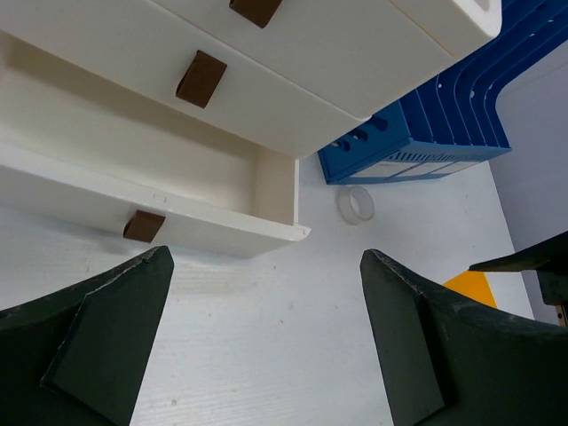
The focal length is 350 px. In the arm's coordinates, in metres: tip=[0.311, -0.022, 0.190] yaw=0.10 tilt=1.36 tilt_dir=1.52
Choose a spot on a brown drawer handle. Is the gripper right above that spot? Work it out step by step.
Brown drawer handle: at (198, 84)
Going straight down, the gripper lands at: (141, 309)
Error right in the picture: about -0.023 m (measured in the arm's xy plane; from this camera angle, the point appears right of the landing spot)
Error up in the picture: about 0.124 m
Picture right, in the arm's axes = (cos(yaw), sin(yaw)) = (cos(0.10), sin(0.10)) = (0.995, 0.100)
Picture up, in the arm's axes = (-sin(yaw), cos(yaw)) = (-0.100, 0.995)
Move = error right * picture right + error up * picture up = -0.023 * (0.995, 0.100) + 0.124 * (-0.100, 0.995) = (-0.035, 0.121) m
Target = tip + move = (0.311, -0.022) + (-0.035, 0.121) = (0.276, 0.099) m
Distance to move = sqrt((-0.035)^2 + 0.121^2) = 0.126 m
Lined up (within 0.02 m)? 0.126 >= 0.02, so no
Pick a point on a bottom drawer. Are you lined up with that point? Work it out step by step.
Bottom drawer: at (93, 153)
Going straight down, the gripper lands at: (141, 309)
Error right in the picture: about -0.063 m
Error up in the picture: about 0.122 m
Picture right, in the arm's axes = (cos(yaw), sin(yaw)) = (cos(0.10), sin(0.10)) = (0.995, 0.100)
Picture up, in the arm's axes = (-sin(yaw), cos(yaw)) = (-0.100, 0.995)
Move = error right * picture right + error up * picture up = -0.063 * (0.995, 0.100) + 0.122 * (-0.100, 0.995) = (-0.075, 0.115) m
Target = tip + move = (0.311, -0.022) + (-0.075, 0.115) = (0.236, 0.093) m
Distance to move = sqrt((-0.075)^2 + 0.115^2) = 0.137 m
Lined up (within 0.02 m)? 0.137 >= 0.02, so no
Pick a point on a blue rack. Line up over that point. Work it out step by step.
Blue rack: at (442, 129)
Going straight down, the gripper lands at: (141, 309)
Error right in the picture: about 0.291 m
Error up in the picture: about 0.235 m
Picture right, in the arm's axes = (cos(yaw), sin(yaw)) = (cos(0.10), sin(0.10)) = (0.995, 0.100)
Picture up, in the arm's axes = (-sin(yaw), cos(yaw)) = (-0.100, 0.995)
Move = error right * picture right + error up * picture up = 0.291 * (0.995, 0.100) + 0.235 * (-0.100, 0.995) = (0.266, 0.263) m
Target = tip + move = (0.311, -0.022) + (0.266, 0.263) = (0.577, 0.241) m
Distance to move = sqrt(0.266^2 + 0.263^2) = 0.374 m
Lined up before the move (within 0.02 m)? 0.374 >= 0.02, so no
